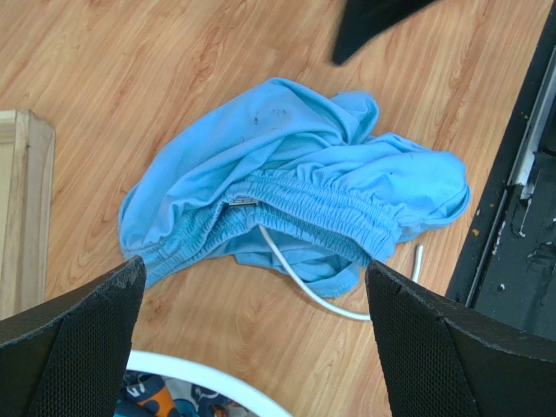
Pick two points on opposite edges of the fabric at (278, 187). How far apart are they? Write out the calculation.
Actual size ≈ 24.5 cm
Edges: (224, 104), (346, 290)
Apparent size = √((346 − 224)² + (290 − 104)²) = 222 px
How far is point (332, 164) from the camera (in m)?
0.385
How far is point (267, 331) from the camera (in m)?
0.411
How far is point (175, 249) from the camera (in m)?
0.399
